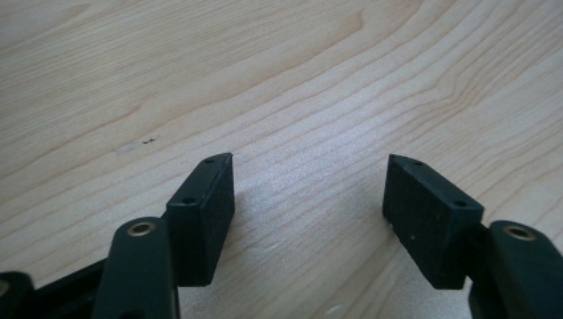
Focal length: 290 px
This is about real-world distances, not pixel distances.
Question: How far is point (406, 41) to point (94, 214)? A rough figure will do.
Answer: ~7in

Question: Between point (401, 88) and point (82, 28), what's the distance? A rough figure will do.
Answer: ~7in

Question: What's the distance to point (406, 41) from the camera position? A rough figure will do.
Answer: ~6in

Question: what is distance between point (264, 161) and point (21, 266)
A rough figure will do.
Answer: ~4in

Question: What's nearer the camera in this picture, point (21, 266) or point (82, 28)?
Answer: Point (21, 266)

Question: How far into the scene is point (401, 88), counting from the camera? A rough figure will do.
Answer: ~5in

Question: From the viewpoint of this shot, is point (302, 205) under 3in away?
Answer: No

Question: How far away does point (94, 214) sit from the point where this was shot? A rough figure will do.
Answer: ~4in

